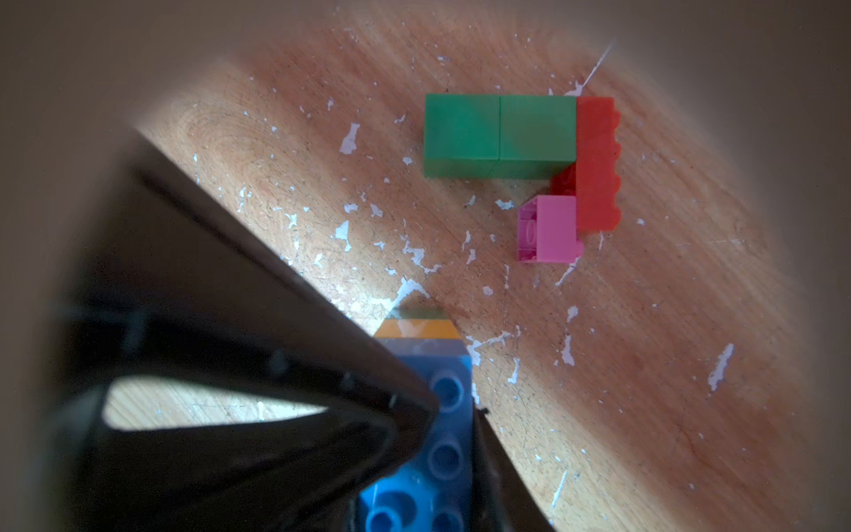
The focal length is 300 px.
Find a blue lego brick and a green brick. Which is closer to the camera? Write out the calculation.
Blue lego brick: at (418, 499), depth ≈ 7.8 cm
Green brick: at (462, 117), depth ≈ 14.9 cm
Depths: 7.8 < 14.9
Answer: blue lego brick
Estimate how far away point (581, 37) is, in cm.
18.2
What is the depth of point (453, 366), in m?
0.082
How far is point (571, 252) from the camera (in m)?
0.146
